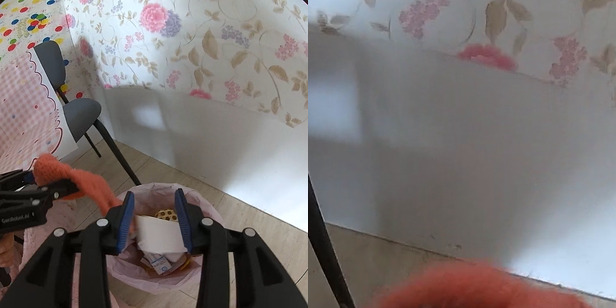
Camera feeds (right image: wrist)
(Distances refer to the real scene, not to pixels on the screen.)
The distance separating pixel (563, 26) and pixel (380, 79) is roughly 26.0 centimetres.
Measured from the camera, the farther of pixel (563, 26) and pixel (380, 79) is pixel (380, 79).
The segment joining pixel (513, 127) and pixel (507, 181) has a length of 10.0 centimetres.
